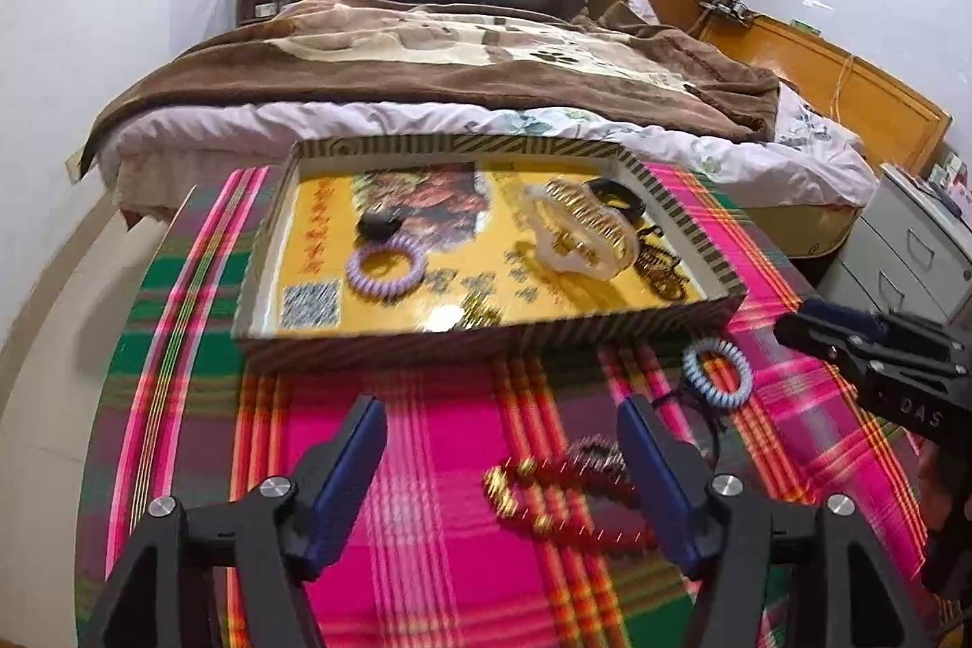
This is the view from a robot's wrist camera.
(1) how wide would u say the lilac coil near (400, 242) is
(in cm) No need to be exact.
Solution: ~5 centimeters
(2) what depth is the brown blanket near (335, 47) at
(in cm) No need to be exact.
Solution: ~78 centimeters
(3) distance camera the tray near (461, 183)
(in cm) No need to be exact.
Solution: ~37 centimeters
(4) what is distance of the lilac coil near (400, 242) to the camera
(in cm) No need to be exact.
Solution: ~28 centimeters
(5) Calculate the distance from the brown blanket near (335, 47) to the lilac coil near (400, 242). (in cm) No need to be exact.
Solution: ~77 centimeters
